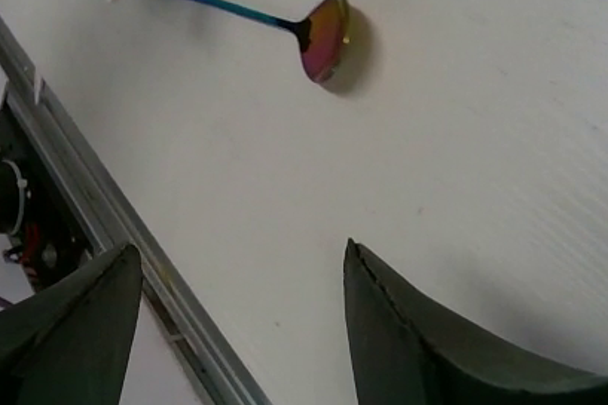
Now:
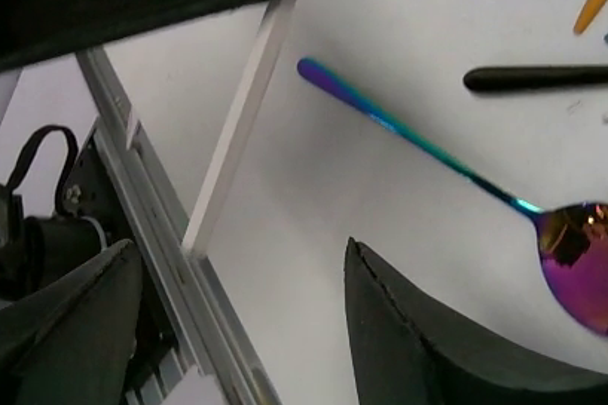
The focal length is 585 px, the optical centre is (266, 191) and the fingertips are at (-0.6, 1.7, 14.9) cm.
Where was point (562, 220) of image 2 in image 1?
[310, 23]
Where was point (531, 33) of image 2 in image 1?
out of view
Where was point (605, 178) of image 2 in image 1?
out of view
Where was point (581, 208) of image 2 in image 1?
[319, 9]
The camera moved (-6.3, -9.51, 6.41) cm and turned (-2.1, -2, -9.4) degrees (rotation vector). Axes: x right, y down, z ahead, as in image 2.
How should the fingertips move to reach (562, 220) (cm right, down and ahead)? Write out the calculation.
Same point in image 1: (310, 23)
Lens distortion: small
Without the rotation = (310, 23) rotated by (2.1, 2, 9.4) degrees = (360, 10)
Disparity in y = 10 − 220 = -210 px
Pixels from centre = 10 − 191 = -181 px
Depth = (focal length × move down − pixels from centre × move ahead) / disparity = (585 × (-9.51) − (-181) × 6.41) / (-210) = (-5563.35 − (-1160.21)) / (-210) = -4403.14 / (-210) = 21.0 cm
Right of the camera = (x − centre x) × depth / focal length = (562 − 266) × 21.0 / 585 = 10.6 cm
Down from the camera = (y − centre y) × depth / focal length = (220 − 191) × 21.0 / 585 = 1.0 cm
Offset = (right, down, depth) − fingertips = (10.6, 1.0, 21.0) − (-0.6, 1.7, 14.9) = (11.2, -0.7, 6.1) cm
Between the fingers? no
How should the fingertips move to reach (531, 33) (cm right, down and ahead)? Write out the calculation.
Same point in image 1: out of view, so can't triangulate
Estimated depth ≈ 22.6 cm
Right of the camera = (x − centre x) × depth / focal length = (531 − 266) × 22.6 / 585 = 10.2 cm
Down from the camera = (y − centre y) × depth / focal length = (33 − 191) × 22.6 / 585 = -6.1 cm
Offset = (right, down, depth) − fingertips = (10.2, -6.1, 22.6) − (-0.6, 1.7, 14.9) = (10.8, -7.8, 7.7) cm
Between the fingers? no
